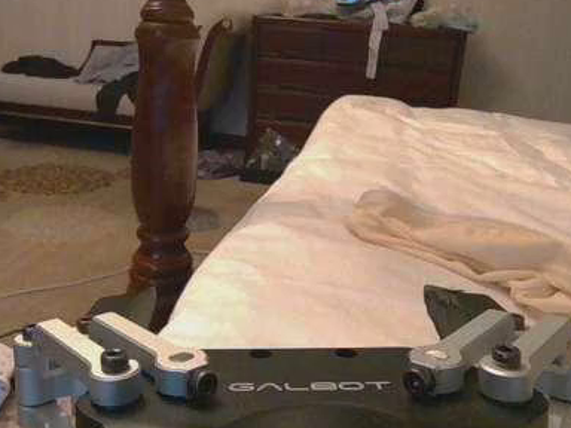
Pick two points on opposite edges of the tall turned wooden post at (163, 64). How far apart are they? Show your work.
True size ≈ 7.2 cm
Endpoints: (141, 64), (193, 65)
Size in the image = √((193 - 141)² + (65 - 64)²) = 52 px
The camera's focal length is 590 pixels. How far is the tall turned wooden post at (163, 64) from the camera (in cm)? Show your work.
Distance from the camera = focal length × true size / size in the image = 590 × 7.2 / 52 = 81.7 cm
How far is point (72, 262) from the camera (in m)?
2.02
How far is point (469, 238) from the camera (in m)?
0.59
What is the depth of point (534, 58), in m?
3.58
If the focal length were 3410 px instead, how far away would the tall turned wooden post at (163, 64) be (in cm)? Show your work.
Distance from the camera = focal length × true size / size in the image = 3410 × 7.2 / 52 = 472.2 cm
